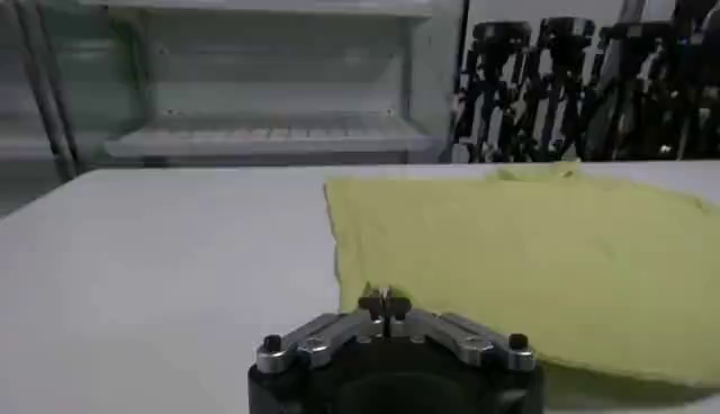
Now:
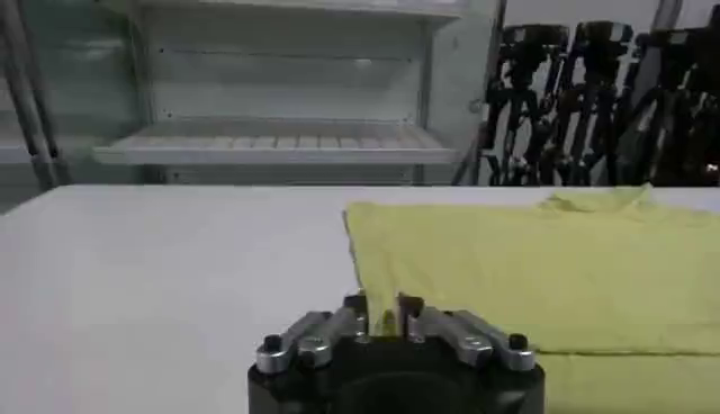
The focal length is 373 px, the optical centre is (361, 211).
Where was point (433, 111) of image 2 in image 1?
[414, 103]
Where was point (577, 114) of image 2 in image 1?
[545, 102]
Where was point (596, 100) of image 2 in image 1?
[563, 89]
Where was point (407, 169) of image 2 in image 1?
[393, 156]
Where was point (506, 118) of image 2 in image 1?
[480, 108]
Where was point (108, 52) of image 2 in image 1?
[113, 55]
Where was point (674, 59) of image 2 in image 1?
[632, 50]
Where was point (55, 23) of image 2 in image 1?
[70, 30]
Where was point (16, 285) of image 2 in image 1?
[82, 235]
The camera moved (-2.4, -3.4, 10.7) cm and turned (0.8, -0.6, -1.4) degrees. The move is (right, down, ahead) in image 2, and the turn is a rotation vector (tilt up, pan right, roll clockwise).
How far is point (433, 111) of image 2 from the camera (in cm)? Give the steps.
In image 1: (414, 103)
Lens distortion: small
With the camera's turn undone = (414, 103) rotated by (-0.8, 0.6, 1.4) degrees = (420, 110)
Parallax in x = 420 - 433 = -13 px
Pixels from centre = 420 - 361 = 59 px
Depth = (focal length * move right - pixels from centre * move ahead) / parallax = (373 * (-2.4) - 59 * 10.7) / (-13) = (-895.2 - 631.3) / (-13) = -1526.5 / (-13) = 117.4 cm
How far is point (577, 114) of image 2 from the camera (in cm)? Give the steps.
In image 1: (545, 102)
Lens distortion: small
With the camera's turn undone = (545, 102) rotated by (-0.8, 0.6, 1.4) degrees = (552, 112)
Parallax in x = 552 - 577 = -25 px
Pixels from centre = 552 - 361 = 191 px
Depth = (focal length * move right - pixels from centre * move ahead) / parallax = (373 * (-2.4) - 191 * 10.7) / (-25) = (-895.2 - 2043.7) / (-25) = -2938.9 / (-25) = 117.6 cm
